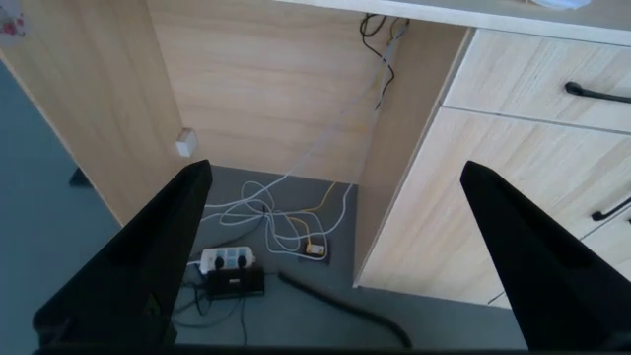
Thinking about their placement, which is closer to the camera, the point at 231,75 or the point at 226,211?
the point at 231,75

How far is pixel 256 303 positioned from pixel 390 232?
0.546 metres

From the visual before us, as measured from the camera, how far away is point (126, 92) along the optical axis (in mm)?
924

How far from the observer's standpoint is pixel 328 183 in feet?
4.633

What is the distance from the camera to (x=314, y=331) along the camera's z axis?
107.8 cm

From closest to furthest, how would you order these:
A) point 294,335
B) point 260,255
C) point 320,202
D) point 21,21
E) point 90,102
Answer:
point 21,21
point 90,102
point 294,335
point 260,255
point 320,202

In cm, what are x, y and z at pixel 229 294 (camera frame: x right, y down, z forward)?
(-29.4, 36.3, 109.8)

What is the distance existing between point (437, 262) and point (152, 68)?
1.033 metres

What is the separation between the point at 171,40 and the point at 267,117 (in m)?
0.384

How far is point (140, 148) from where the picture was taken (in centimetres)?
103.2

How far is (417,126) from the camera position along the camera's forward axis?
634 millimetres

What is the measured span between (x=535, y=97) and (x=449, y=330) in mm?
868

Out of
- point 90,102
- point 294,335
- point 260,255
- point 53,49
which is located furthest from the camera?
point 260,255

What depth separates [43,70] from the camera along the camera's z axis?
0.670 metres

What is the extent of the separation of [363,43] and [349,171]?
53.9cm

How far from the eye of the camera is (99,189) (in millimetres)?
885

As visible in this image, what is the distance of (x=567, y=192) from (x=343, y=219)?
771mm

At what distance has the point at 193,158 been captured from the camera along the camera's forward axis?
1409 mm

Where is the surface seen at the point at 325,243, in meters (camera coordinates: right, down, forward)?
(0.030, 0.221, 1.252)

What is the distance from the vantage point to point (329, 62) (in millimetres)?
1012

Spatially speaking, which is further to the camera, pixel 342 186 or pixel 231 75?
pixel 342 186

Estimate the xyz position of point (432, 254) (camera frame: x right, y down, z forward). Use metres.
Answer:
(0.314, 0.194, 0.916)

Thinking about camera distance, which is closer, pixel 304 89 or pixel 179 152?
pixel 304 89
